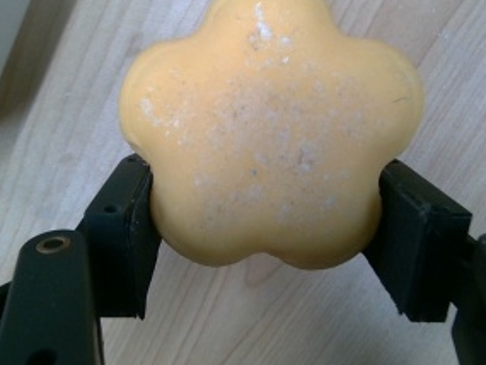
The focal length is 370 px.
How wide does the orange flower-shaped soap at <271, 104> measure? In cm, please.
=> ~5.6 cm
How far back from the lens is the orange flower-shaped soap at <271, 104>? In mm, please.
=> ~63 mm
